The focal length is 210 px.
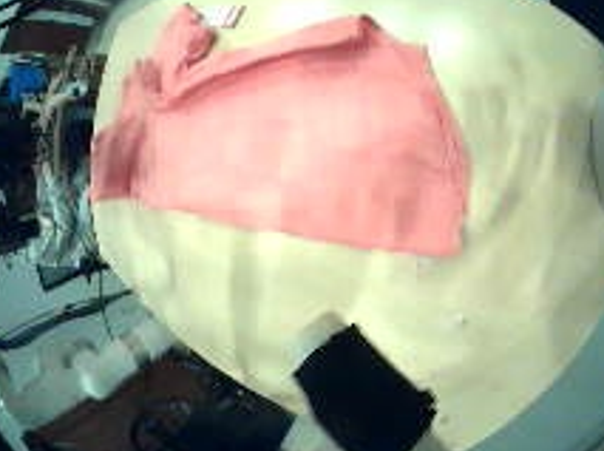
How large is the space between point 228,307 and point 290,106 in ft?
1.024

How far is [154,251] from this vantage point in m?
0.395

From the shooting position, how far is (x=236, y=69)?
0.199 m

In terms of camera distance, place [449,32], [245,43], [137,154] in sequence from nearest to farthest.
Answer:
[449,32] < [245,43] < [137,154]

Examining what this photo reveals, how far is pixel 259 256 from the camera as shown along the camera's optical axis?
0.918ft

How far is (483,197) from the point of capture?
0.159m

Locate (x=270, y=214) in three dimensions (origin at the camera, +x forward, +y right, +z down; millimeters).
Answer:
(242, -36, -13)

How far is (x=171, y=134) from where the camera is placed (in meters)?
0.276

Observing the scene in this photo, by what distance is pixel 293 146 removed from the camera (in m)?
0.215

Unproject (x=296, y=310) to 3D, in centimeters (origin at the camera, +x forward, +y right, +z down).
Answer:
(27.8, -0.9, 11.4)

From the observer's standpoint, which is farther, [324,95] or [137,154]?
[137,154]

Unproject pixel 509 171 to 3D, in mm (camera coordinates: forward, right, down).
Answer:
(141, 195, -46)

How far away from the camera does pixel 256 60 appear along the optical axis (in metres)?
0.182

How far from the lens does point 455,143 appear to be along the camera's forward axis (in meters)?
0.151

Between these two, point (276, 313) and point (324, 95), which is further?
point (276, 313)

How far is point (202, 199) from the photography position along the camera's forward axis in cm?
26.9

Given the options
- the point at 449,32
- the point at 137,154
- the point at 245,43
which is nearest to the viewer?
the point at 449,32

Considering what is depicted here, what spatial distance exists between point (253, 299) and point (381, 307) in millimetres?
178

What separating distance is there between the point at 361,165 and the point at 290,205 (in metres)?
0.087

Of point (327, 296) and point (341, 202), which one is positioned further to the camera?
point (327, 296)

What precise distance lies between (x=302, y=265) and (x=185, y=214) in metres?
0.210

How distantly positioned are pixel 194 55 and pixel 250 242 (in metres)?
0.282

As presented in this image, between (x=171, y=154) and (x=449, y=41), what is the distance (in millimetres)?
379
